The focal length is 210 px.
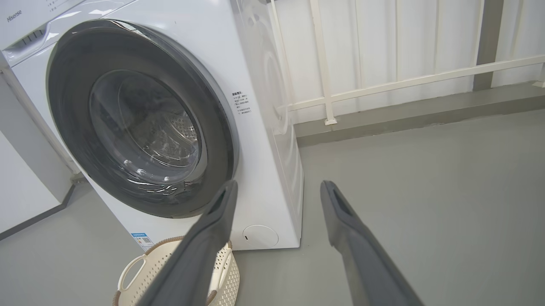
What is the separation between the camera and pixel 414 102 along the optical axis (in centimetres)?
118.1

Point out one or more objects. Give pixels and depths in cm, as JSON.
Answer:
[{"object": "white railing", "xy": [383, 85], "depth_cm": 108.9}]

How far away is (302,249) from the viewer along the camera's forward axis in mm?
612

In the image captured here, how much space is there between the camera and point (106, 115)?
0.51 meters

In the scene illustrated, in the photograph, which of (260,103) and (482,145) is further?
(482,145)

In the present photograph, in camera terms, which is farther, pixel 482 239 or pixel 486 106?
pixel 486 106

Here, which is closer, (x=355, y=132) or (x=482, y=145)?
(x=482, y=145)

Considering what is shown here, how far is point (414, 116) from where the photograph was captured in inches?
41.90

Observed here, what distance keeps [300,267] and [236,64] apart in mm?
523

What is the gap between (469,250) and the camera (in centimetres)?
48.3

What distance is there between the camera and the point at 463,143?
87.3 centimetres

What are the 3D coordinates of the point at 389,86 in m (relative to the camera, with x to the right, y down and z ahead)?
(0.614, -0.351, 1.088)

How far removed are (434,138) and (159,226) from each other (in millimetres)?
1186

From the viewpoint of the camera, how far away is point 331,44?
1045mm

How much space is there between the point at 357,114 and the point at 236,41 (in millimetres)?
1040

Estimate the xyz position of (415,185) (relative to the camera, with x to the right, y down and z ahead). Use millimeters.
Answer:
(501, 113, 726)

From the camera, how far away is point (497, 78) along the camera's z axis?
1029 millimetres

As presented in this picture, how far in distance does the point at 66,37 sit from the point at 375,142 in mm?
1166
